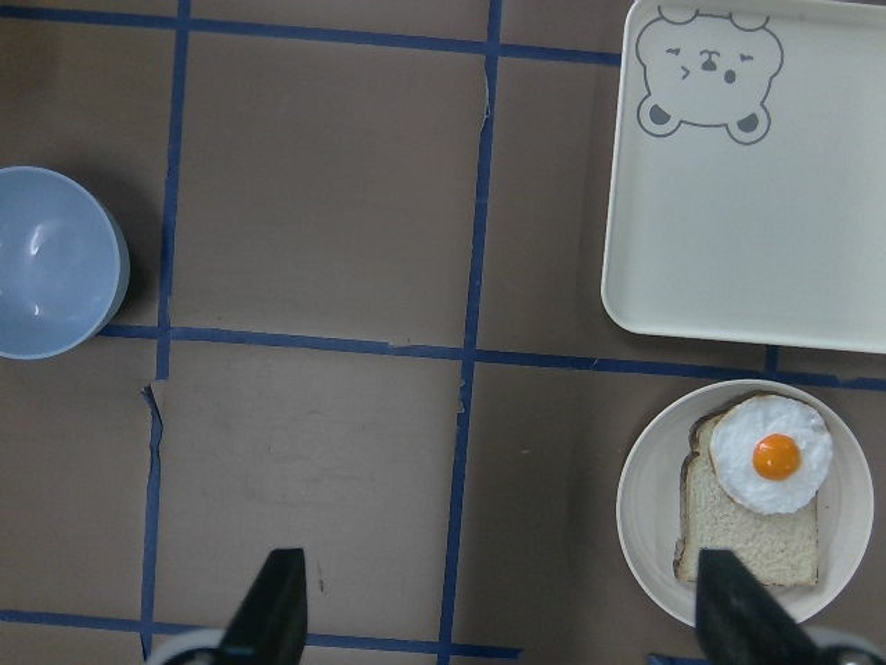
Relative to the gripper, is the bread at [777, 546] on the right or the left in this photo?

right

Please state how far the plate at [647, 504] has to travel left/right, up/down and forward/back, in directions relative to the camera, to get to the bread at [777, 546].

9.7 centimetres to the right, 2.9 centimetres down and 1.1 centimetres back

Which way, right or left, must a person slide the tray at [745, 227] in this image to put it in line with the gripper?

left

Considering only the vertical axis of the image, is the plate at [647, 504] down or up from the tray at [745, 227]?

down

